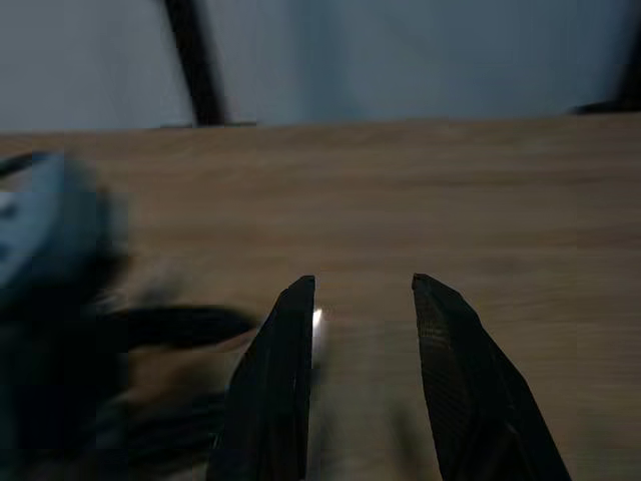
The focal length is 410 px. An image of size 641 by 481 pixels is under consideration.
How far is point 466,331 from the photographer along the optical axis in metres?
0.080

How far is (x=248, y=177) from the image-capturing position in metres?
0.392

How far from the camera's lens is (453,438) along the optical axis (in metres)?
0.074

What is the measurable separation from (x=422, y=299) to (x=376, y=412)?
10.7cm

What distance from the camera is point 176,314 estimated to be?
0.186 m

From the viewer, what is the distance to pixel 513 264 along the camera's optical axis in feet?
0.832

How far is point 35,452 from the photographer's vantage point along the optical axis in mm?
113

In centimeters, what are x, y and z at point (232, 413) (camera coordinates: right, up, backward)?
(-1.4, -2.8, -6.4)

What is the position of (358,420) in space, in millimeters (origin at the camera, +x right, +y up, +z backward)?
(16, -84, -182)

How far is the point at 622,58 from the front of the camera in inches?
33.50

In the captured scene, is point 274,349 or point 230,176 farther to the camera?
point 230,176

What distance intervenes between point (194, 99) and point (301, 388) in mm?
843

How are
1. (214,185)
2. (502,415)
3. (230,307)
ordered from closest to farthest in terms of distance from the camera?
1. (502,415)
2. (230,307)
3. (214,185)

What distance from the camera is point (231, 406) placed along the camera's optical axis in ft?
0.215

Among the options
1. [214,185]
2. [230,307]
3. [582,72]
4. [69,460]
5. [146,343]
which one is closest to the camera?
[69,460]

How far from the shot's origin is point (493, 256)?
262 millimetres

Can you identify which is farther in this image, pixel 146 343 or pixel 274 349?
pixel 146 343

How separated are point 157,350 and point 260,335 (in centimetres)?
16.3

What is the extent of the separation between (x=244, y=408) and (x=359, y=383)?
143 millimetres

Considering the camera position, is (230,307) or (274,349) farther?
(230,307)

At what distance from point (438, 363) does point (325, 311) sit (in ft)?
0.517

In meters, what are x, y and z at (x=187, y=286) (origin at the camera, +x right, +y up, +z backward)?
(-0.089, -0.034, -0.270)
